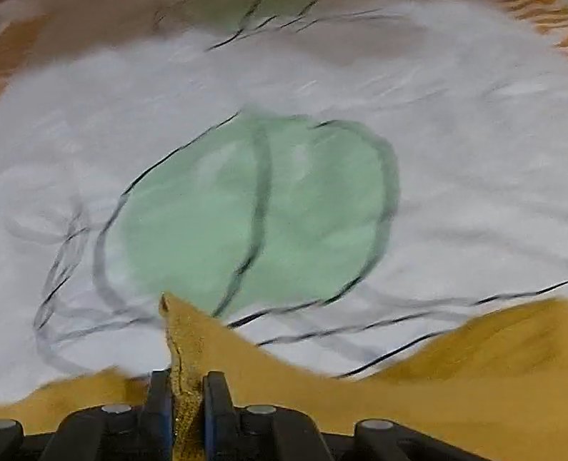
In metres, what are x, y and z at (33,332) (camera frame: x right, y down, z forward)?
(-0.175, 0.072, 0.340)

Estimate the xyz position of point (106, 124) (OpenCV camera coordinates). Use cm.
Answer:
(-19.5, -12.1, 56.4)

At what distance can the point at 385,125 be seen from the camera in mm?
456

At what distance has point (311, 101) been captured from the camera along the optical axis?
51.6 centimetres

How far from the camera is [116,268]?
385mm

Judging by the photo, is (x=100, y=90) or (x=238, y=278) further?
(x=100, y=90)

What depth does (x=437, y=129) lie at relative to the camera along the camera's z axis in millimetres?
437

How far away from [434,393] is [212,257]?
7.74 inches

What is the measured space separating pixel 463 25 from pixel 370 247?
0.43m

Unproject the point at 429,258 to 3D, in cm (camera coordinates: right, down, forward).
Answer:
(9.1, 1.7, 32.5)

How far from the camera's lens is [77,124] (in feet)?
1.89

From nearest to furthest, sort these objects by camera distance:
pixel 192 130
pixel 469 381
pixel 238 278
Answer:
pixel 469 381, pixel 238 278, pixel 192 130

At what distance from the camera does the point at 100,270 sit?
15.25 inches

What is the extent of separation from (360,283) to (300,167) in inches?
5.51

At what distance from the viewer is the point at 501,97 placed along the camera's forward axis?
467 millimetres

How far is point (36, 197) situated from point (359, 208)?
12.22 inches

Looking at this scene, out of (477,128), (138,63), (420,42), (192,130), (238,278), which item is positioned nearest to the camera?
(238,278)

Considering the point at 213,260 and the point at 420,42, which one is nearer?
the point at 213,260

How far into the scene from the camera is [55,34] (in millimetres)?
814

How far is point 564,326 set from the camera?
25.3cm

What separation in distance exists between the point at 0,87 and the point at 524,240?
0.73m

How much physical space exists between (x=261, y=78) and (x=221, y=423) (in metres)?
0.52

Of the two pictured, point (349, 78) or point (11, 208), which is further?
point (349, 78)
